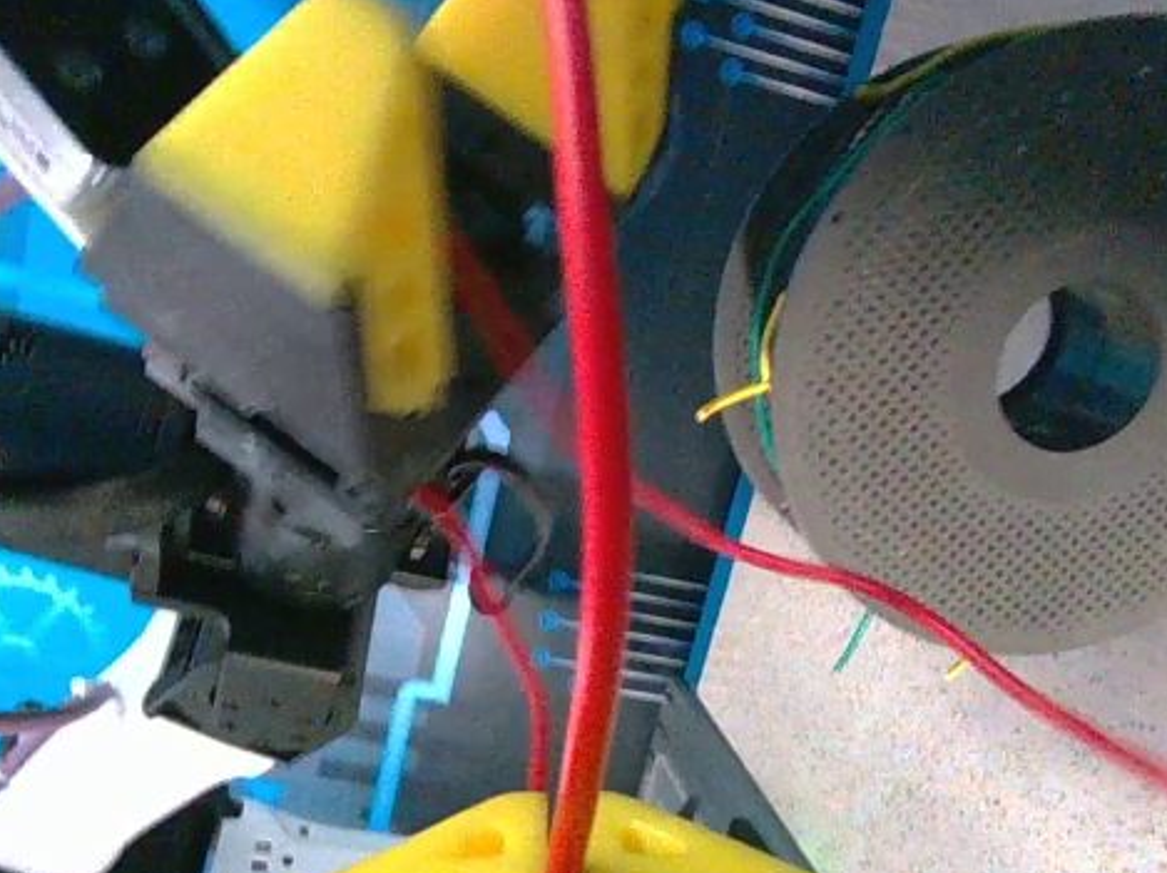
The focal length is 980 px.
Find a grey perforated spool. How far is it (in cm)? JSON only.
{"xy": [1150, 160], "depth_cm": 27.7}
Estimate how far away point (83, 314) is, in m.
0.756
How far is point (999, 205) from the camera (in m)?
0.277
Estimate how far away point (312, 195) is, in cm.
13.0
